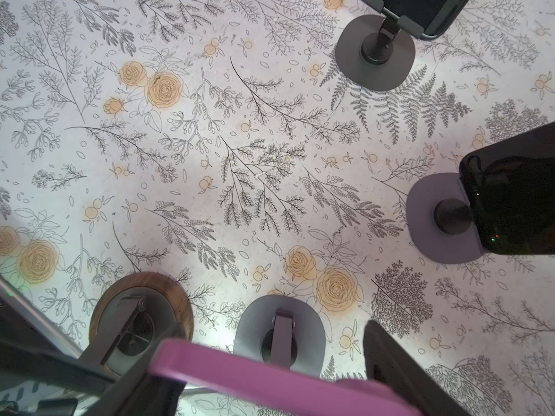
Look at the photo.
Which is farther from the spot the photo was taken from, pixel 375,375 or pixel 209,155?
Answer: pixel 209,155
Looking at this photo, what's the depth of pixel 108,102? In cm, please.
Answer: 24.8 centimeters
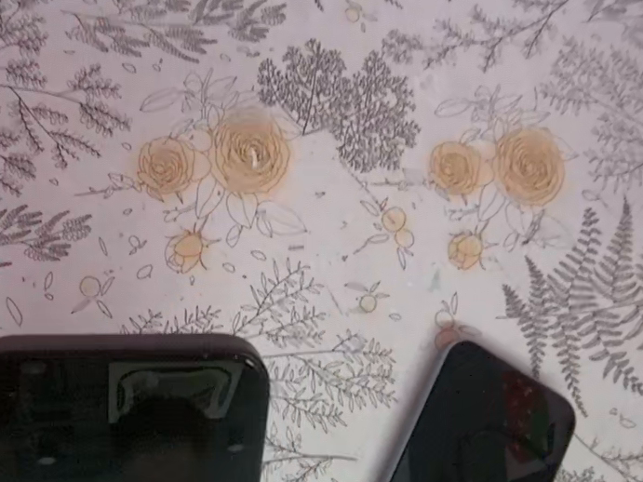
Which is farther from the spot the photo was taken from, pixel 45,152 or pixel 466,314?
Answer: pixel 466,314
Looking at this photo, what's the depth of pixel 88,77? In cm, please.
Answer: 27.9 centimeters
